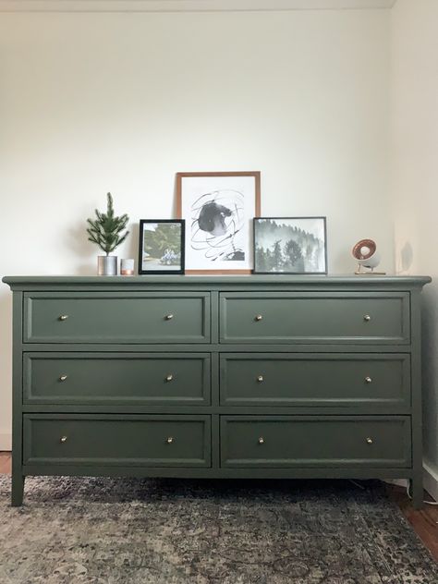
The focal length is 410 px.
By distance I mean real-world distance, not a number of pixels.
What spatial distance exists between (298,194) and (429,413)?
1.35 meters

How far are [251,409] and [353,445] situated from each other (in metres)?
0.48

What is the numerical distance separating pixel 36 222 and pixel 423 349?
7.43 ft

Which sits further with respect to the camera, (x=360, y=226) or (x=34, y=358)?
(x=360, y=226)

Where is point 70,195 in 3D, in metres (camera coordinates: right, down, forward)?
(-0.89, -0.58, 2.47)

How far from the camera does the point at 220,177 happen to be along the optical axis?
2.43 m

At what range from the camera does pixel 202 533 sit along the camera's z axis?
1.68 metres

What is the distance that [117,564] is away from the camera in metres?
1.51

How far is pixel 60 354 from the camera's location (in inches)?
74.8

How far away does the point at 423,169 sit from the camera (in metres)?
2.06

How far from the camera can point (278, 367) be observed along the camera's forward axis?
1.88 meters

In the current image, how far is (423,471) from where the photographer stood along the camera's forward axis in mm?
2014

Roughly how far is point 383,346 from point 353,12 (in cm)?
194

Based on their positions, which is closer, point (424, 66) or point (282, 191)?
point (424, 66)

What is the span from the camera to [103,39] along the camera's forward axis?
2449mm

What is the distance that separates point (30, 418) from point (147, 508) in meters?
0.68

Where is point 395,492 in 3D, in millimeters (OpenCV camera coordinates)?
(866, 985, 2035)

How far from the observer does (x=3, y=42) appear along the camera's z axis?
8.11ft

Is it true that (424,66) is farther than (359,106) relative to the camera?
No

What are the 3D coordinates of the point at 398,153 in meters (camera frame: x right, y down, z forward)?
(1.00, -0.77, 2.31)

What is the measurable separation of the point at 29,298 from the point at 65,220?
735 millimetres
